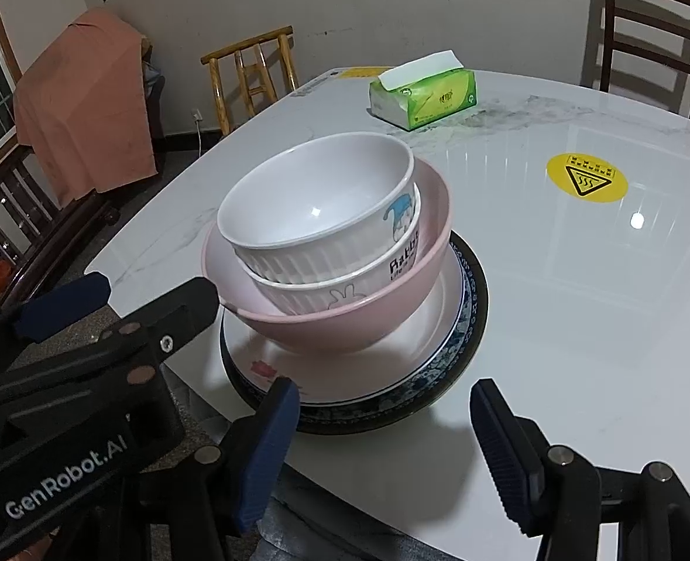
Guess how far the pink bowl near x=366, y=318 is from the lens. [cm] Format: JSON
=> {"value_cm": 16.3}
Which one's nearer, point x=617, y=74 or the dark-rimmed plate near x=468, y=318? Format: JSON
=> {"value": "dark-rimmed plate near x=468, y=318"}
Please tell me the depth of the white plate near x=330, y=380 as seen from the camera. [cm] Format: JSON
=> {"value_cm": 22.1}
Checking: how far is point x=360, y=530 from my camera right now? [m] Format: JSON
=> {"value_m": 0.198}
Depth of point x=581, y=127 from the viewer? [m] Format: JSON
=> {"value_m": 0.387}
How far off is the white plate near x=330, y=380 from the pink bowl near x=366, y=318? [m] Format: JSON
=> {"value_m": 0.076}
